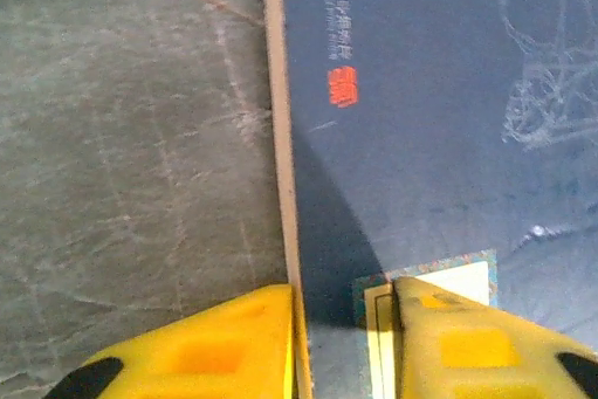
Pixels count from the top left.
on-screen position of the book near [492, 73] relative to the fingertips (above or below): above
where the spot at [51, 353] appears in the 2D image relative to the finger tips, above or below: below
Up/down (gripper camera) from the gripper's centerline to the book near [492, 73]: up
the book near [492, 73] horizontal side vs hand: right
